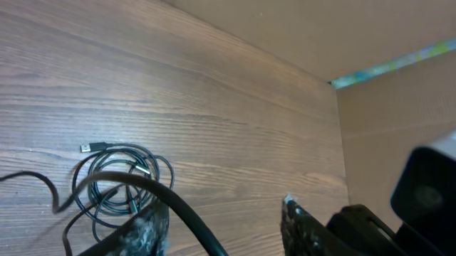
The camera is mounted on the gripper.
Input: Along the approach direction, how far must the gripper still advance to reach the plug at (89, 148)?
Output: 268 mm
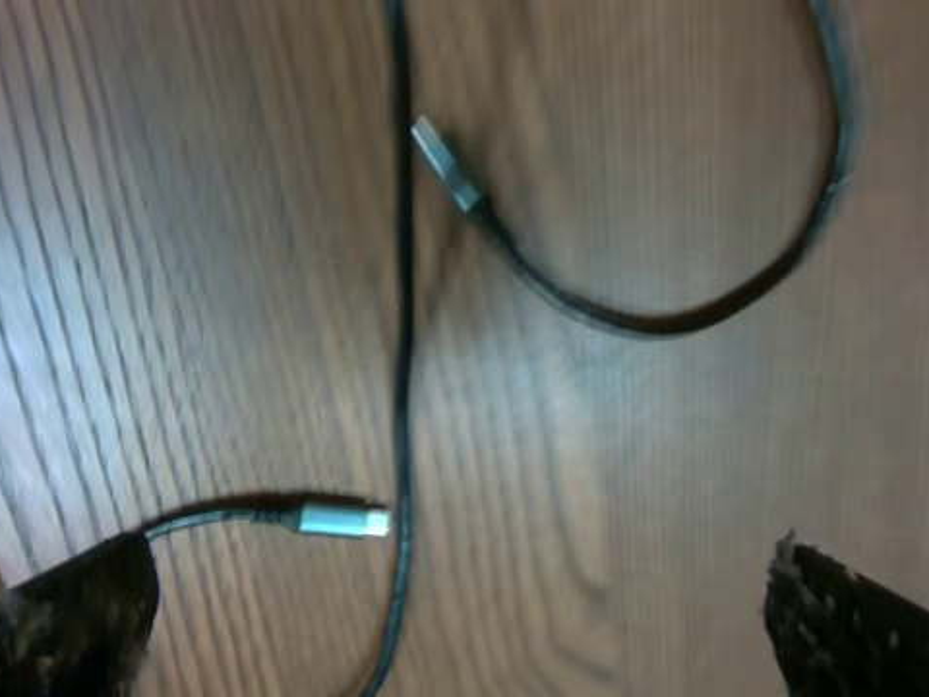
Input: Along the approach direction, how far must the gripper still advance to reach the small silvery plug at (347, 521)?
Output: 89 mm
